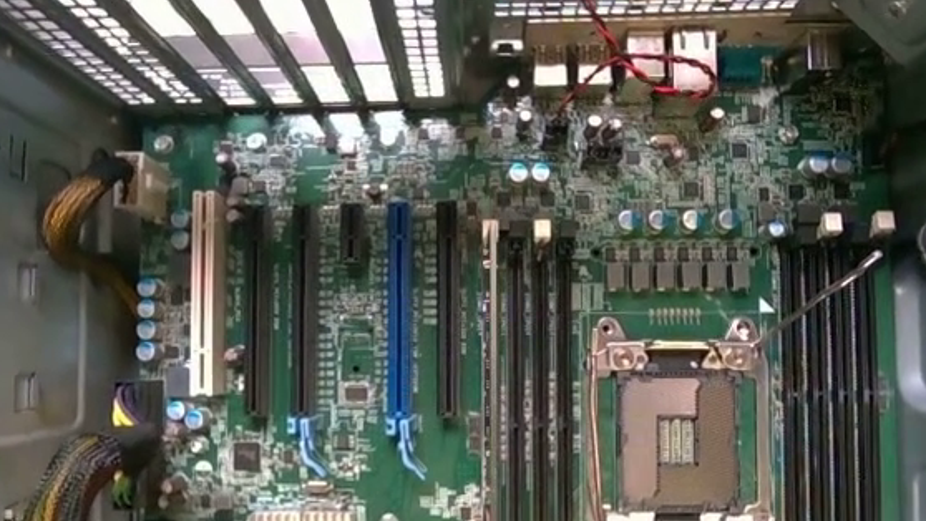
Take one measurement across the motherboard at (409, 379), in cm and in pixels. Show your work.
Real span ≈ 32.0 cm
Edges: (141, 379), (893, 379)
Span in pixels = 893 - 141 = 752 px
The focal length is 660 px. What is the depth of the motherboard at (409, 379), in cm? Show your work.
Distance = focal length × real span / span in pixels = 660 × 32.0 / 752 = 28.1 cm
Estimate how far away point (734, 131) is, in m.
0.278
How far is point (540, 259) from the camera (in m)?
0.274
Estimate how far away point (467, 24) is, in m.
0.248
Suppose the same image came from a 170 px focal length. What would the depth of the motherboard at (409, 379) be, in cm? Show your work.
Distance = focal length × real span / span in pixels = 170 × 32.0 / 752 = 7.2 cm
